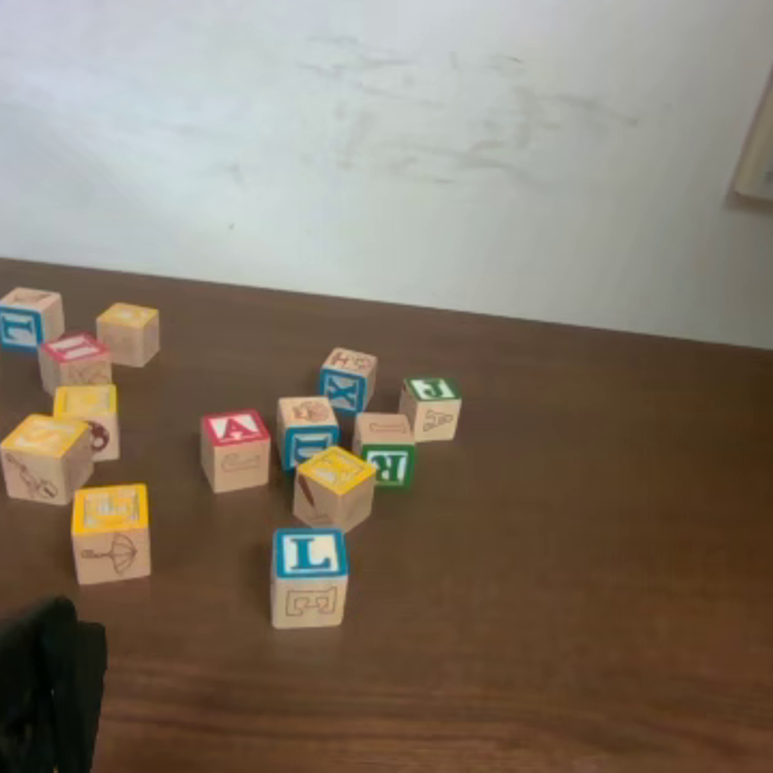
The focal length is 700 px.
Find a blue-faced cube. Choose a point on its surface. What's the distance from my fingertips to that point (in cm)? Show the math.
Where the fingertips would meet: at (423, 640), depth ≈ 9.5 cm
Blue-faced cube: at (348, 368), depth ≈ 45.1 cm
Forward = object depth - fingertip depth = 45.1 - 9.5 = 35.6 cm
Right of the fingertips ≈ -4.9 cm
Down from the fingertips ≈ -4.5 cm
Straight-line distance = √(forward² + right² + down²) = √(35.6² + (-4.9)² + (-4.5)²) = 36.2 cm
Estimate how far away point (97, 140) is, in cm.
55.9
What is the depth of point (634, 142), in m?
0.59
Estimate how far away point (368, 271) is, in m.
0.63
